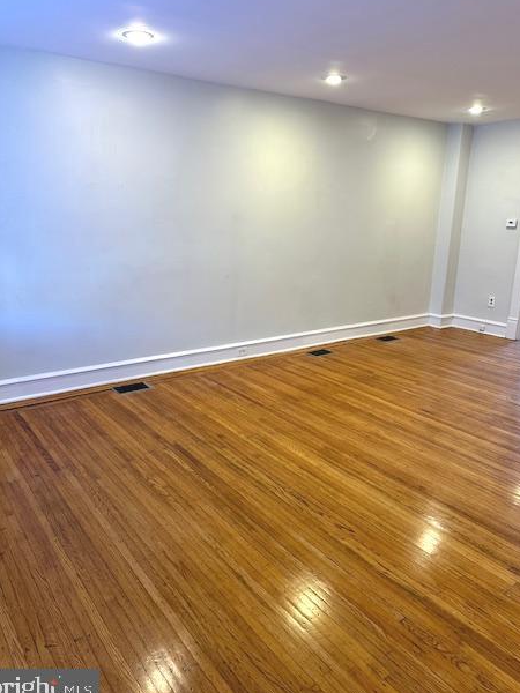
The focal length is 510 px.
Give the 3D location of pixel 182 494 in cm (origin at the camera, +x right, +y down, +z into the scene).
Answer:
(-39, 75, 258)

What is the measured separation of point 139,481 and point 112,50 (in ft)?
8.80

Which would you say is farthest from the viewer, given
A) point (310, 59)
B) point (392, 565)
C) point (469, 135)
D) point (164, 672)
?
point (469, 135)

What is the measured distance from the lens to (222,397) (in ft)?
12.7

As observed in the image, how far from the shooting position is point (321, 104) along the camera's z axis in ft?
15.6

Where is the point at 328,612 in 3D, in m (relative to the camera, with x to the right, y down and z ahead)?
(0.25, 0.96, 1.85)

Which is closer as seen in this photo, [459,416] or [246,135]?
[459,416]

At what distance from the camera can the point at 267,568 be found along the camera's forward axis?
207 centimetres

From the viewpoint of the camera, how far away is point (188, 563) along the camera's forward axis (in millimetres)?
2095

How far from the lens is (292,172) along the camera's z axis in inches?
186

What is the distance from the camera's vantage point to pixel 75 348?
3.86m

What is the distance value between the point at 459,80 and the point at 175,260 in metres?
2.54

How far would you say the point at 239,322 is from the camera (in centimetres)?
473

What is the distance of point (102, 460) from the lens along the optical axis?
114 inches

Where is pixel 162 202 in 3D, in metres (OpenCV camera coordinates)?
(-0.78, -1.14, 4.02)

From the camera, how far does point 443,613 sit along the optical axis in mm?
1878

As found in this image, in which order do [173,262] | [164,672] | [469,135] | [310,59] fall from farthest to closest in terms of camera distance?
[469,135] > [173,262] > [310,59] > [164,672]

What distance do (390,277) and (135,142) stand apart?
3286 millimetres

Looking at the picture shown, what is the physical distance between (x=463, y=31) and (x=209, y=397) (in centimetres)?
278

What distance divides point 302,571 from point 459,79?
3.50 meters

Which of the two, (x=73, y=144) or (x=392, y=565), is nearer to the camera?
(x=392, y=565)

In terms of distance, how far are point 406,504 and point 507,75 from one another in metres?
3.02

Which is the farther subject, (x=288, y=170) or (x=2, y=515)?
(x=288, y=170)
